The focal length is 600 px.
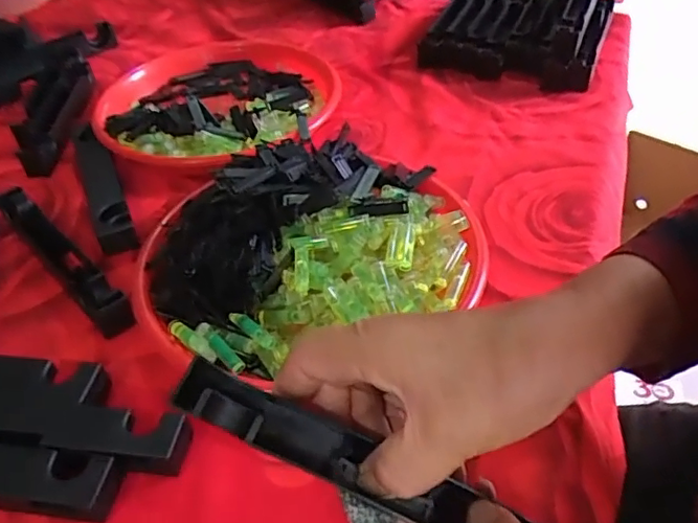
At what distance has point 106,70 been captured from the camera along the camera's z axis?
732 millimetres

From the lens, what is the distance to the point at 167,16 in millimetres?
828

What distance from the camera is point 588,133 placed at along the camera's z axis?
23.54 inches

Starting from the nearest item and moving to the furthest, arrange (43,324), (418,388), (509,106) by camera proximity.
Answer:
(418,388), (43,324), (509,106)

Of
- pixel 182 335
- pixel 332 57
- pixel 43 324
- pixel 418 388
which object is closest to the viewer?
pixel 418 388

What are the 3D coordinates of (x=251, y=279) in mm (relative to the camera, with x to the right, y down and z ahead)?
(-66, 12, 408)

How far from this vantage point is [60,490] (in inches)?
13.03

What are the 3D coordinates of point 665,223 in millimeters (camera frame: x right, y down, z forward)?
(152, -18, 290)

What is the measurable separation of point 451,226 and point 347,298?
0.340ft

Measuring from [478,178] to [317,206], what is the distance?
0.574 ft

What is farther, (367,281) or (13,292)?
(13,292)

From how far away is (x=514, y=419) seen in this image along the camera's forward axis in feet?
0.753

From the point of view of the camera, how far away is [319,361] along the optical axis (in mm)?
260

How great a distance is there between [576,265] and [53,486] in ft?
1.253

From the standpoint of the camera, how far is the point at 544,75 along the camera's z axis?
26.58 inches

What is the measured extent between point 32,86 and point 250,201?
441 millimetres

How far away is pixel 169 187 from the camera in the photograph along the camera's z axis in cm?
55.7

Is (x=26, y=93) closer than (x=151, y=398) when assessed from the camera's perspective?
No

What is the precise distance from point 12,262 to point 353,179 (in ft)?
0.951

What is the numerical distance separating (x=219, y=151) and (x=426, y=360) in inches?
14.86

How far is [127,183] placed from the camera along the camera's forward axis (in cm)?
55.8

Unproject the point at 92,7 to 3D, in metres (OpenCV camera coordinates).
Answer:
(-0.366, -0.362, 0.859)
